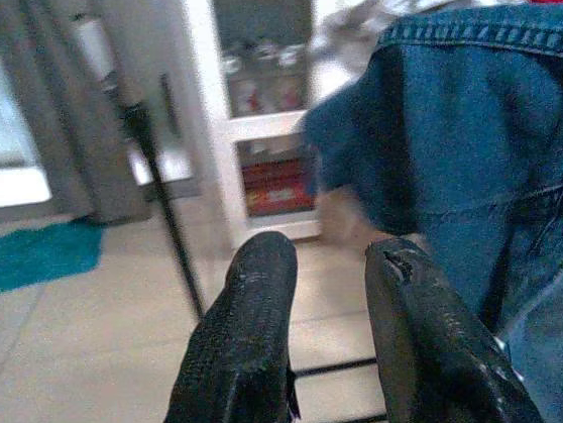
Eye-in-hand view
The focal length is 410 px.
> I need to know: is the point at (x=146, y=117) nearer the camera than the point at (x=557, y=173) is? Answer yes or no.
no
> Which lies at a shorter distance from the camera: the point at (x=492, y=247) or the point at (x=357, y=20)?
the point at (x=492, y=247)
> Estimate the distance that separates the point at (x=357, y=20) and the point at (x=539, y=93).
~398 millimetres
> I want to know how far the point at (x=129, y=102) is from the camera.
~497 millimetres
> Is distance camera to the point at (x=539, y=93) smaller than 350 millimetres? Answer yes or no.
yes
> How far is it from the point at (x=438, y=4) over to the point at (x=557, y=173)?
~322 millimetres
